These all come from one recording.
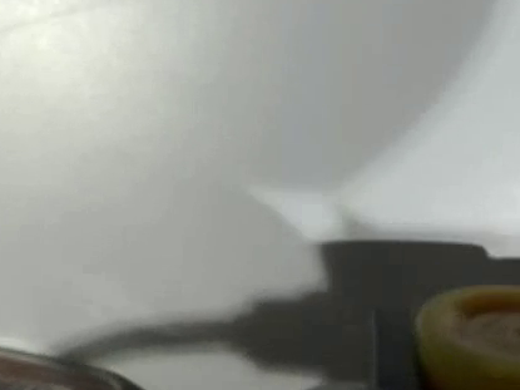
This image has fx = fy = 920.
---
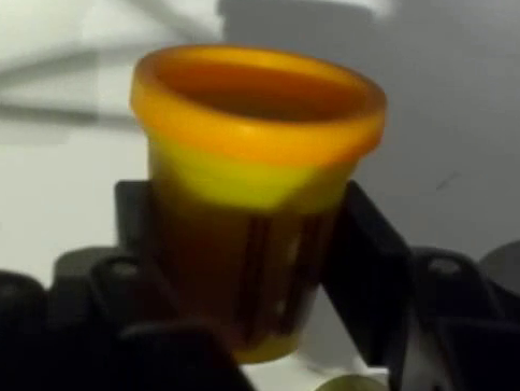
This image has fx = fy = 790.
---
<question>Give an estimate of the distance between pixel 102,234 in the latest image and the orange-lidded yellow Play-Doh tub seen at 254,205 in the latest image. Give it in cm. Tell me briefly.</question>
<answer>Just about 16.8 cm.</answer>
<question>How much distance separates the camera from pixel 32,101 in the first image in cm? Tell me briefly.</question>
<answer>Somewhere near 19.3 cm.</answer>
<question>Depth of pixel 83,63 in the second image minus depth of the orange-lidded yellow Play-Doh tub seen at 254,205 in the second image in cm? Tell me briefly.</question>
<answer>by 13.0 cm</answer>
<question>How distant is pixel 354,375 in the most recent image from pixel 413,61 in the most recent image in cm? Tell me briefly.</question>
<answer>Roughly 13.0 cm.</answer>
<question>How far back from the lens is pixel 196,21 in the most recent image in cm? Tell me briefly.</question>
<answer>Approximately 27.8 cm.</answer>
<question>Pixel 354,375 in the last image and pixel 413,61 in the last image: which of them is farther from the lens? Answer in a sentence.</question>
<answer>That would be pixel 354,375 in the last image.</answer>
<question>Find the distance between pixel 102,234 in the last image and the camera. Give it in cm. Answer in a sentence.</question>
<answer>That's 30.5 cm.</answer>
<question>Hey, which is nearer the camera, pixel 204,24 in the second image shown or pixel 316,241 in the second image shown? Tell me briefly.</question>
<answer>Pixel 316,241 in the second image shown, it seems.</answer>
